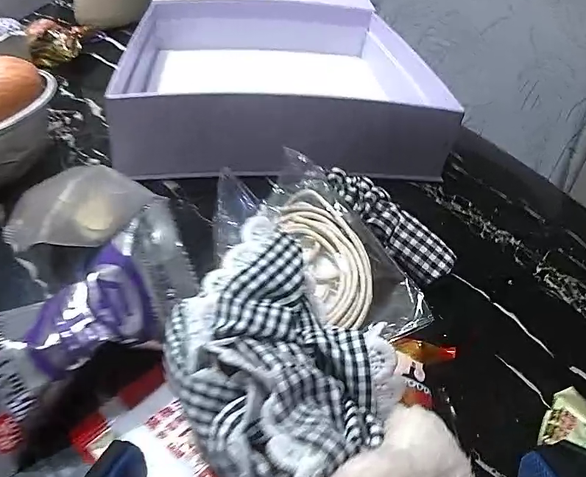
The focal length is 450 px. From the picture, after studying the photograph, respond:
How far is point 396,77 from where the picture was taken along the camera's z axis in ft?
1.220

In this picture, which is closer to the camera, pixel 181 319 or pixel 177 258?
pixel 181 319

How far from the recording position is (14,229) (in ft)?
0.696

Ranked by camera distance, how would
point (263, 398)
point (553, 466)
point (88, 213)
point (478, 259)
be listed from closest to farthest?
point (553, 466)
point (263, 398)
point (88, 213)
point (478, 259)

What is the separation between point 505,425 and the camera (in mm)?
178

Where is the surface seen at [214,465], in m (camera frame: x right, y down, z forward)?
(-0.023, 0.061, 0.111)

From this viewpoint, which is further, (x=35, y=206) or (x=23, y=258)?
(x=23, y=258)

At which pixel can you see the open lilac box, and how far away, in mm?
(278, 102), 251 mm

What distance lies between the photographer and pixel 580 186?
56.28 inches

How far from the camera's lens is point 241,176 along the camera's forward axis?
11.11 inches

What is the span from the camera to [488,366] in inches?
7.93

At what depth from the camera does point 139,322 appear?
0.526ft

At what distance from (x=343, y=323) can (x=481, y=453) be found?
0.085 m

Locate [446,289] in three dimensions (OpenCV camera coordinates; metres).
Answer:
(0.083, 0.026, 0.234)

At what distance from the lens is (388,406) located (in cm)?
12.7

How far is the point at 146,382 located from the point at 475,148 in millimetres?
314

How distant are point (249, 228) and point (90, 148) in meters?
0.193

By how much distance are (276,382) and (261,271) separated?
0.144 feet
